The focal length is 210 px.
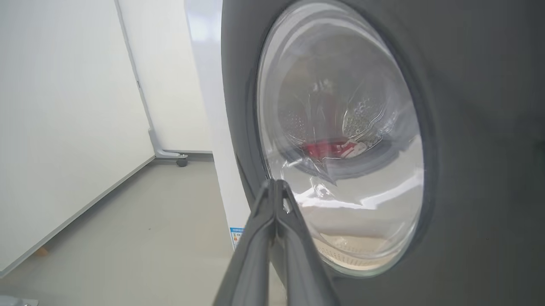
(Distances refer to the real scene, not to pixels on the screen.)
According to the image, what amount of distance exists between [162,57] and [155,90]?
17.0 centimetres

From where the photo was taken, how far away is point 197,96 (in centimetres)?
102.2

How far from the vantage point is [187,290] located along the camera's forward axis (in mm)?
492

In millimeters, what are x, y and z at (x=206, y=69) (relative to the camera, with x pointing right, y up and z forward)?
(-125, 175, 387)

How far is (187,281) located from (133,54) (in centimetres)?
103.1

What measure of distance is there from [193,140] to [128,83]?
399 mm

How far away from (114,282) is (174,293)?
149mm

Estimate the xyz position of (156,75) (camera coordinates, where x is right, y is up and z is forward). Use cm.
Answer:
(-56.8, 42.3, 99.2)

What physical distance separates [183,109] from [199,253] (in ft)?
2.497

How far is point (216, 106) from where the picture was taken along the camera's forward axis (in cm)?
41.9

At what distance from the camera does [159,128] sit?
3.700 feet

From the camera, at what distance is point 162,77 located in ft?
3.264

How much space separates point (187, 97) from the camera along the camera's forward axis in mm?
1026

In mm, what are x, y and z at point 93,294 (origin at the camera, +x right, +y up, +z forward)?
(-414, -305, 452)

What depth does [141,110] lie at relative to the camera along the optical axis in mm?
1054

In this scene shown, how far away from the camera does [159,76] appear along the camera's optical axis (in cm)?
99.3

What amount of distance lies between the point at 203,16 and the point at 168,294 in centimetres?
59.2

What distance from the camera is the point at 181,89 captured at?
1.012 meters
